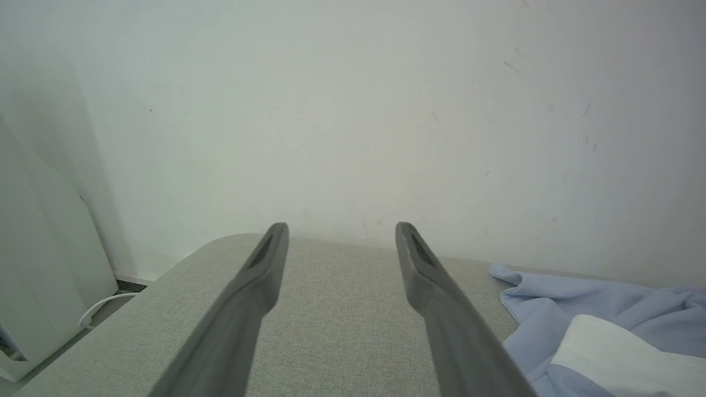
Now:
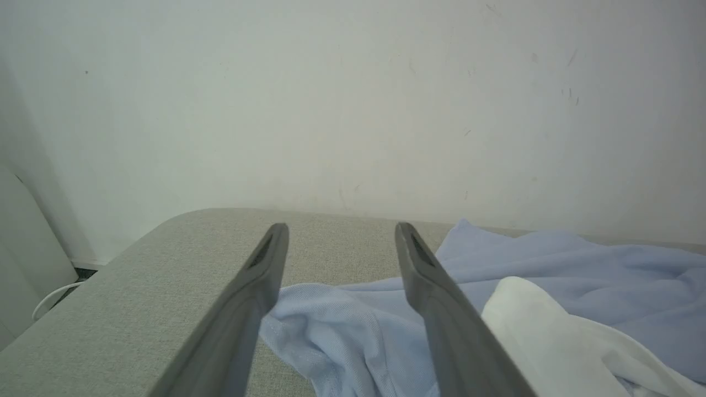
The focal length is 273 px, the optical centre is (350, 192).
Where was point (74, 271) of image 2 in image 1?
[115, 283]
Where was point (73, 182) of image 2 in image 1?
[127, 202]
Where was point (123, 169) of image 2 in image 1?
[172, 193]
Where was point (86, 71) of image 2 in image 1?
[150, 109]
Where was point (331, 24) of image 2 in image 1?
[363, 76]
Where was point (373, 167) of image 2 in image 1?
[397, 201]
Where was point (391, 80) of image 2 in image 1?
[416, 124]
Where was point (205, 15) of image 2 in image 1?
[255, 67]
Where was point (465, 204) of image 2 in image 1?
[486, 241]
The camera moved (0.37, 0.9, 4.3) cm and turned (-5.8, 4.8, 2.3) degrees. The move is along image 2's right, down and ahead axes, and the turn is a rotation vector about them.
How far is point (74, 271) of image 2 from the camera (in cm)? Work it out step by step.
Same point in image 1: (115, 283)
Lens distortion: too large to triangulate
Depth ≈ 78.2 cm
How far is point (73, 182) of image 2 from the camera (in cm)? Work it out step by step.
Same point in image 1: (127, 202)
Lens distortion: too large to triangulate
Depth ≈ 64.4 cm
